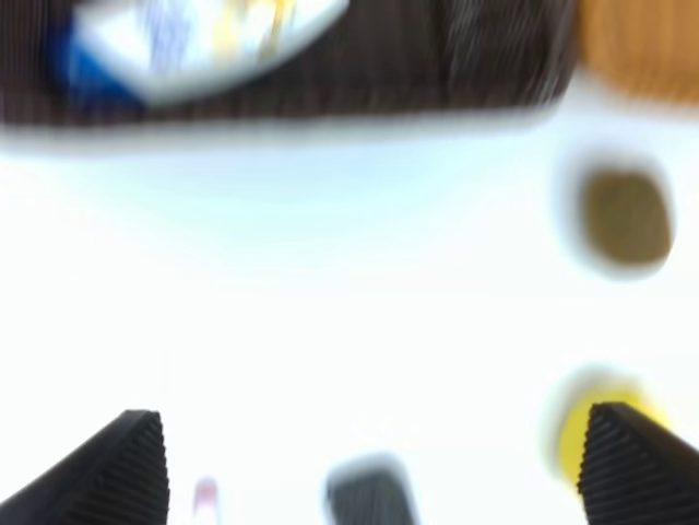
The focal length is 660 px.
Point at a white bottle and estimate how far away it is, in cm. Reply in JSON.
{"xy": [197, 33], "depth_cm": 34.4}
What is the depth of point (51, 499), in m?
0.09
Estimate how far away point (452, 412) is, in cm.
42.2
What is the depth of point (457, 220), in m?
0.42
